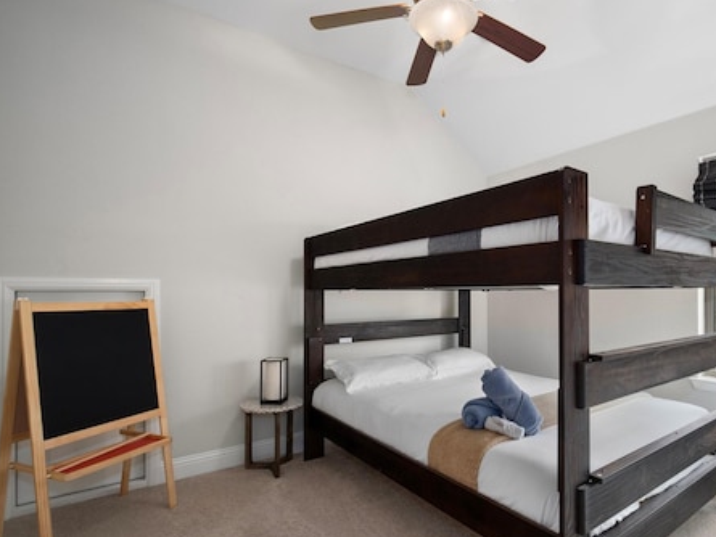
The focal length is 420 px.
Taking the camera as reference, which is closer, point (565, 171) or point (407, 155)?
point (565, 171)

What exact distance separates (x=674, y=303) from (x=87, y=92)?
154 inches

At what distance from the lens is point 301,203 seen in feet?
10.7

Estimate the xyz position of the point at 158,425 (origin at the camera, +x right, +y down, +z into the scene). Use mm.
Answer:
(-1168, 951, 2680)

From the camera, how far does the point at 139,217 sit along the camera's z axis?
276 centimetres

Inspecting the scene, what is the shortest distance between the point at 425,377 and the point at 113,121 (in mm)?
2510

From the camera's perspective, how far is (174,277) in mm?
2834

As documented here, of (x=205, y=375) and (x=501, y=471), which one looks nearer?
(x=501, y=471)

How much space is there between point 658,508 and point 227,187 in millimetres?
2948

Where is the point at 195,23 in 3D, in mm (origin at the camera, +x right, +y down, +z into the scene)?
(-1020, -1588, 2982)

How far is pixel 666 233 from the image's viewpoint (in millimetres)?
1570

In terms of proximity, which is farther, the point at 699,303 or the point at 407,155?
the point at 407,155

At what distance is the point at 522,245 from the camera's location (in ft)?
4.66

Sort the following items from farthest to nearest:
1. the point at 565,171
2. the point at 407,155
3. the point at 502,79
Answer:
the point at 407,155
the point at 502,79
the point at 565,171

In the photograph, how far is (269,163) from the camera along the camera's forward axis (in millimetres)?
3157

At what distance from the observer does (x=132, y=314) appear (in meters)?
2.48

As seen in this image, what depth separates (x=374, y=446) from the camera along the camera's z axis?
223cm

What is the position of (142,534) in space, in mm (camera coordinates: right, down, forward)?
(-1017, 1293, 2145)

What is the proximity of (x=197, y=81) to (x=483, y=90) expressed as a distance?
2.12 meters

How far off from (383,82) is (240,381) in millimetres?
2662

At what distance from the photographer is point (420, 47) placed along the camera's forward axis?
208cm

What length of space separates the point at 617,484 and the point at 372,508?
1346 millimetres

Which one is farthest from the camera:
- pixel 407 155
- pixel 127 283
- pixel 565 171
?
pixel 407 155
